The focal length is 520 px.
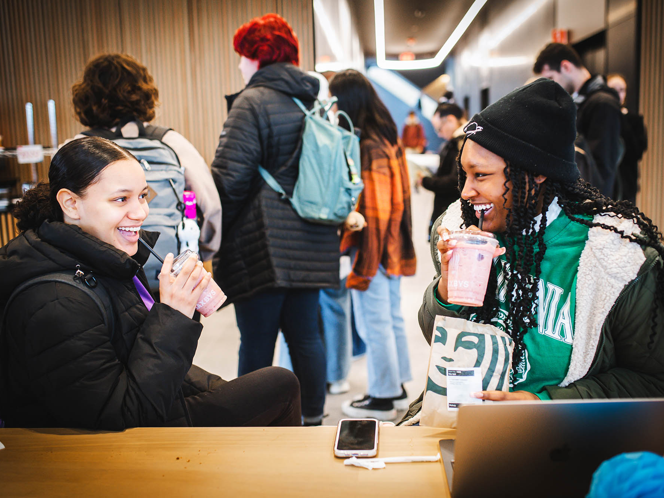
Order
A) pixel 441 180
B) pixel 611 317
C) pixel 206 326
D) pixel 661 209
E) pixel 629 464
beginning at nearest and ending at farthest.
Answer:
1. pixel 629 464
2. pixel 611 317
3. pixel 441 180
4. pixel 206 326
5. pixel 661 209

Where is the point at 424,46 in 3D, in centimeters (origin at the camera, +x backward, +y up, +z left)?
(-1460, 565, -257)

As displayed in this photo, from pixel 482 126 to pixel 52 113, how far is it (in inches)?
125

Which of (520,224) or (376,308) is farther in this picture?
(376,308)

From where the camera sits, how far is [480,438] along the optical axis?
790 mm

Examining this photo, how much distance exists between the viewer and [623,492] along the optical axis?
59 cm

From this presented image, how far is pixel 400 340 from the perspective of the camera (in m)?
2.99

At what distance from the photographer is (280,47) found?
2282 mm

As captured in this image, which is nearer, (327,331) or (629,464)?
(629,464)

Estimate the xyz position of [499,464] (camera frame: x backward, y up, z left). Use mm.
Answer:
(-809, -334, -259)

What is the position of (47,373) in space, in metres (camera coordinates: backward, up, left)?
(-1.11, -0.26, 0.60)

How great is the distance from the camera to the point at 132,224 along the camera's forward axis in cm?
137

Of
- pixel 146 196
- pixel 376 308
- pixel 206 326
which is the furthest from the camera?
pixel 206 326

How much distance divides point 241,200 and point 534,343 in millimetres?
1398

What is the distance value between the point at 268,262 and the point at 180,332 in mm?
1019

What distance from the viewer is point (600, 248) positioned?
1169 millimetres

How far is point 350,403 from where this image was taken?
286 cm

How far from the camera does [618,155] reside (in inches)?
135

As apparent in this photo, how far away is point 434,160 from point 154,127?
4537 mm

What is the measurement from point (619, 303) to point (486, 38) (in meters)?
10.5

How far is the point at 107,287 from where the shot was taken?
1.24m

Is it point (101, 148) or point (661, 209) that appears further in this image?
point (661, 209)

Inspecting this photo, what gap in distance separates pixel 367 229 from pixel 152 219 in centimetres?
116
